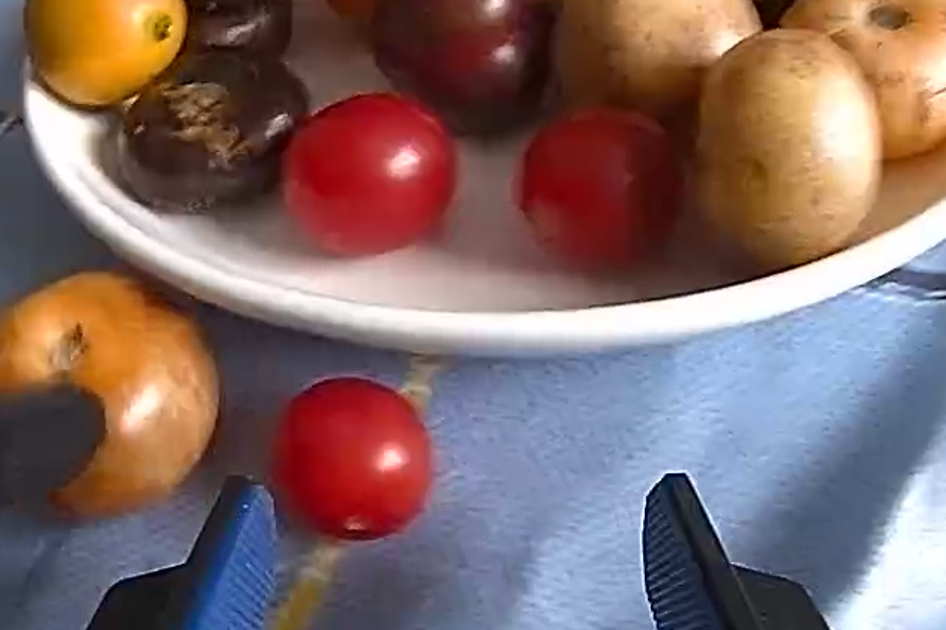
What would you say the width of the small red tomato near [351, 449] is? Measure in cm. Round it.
3
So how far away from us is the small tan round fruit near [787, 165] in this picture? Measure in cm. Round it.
14
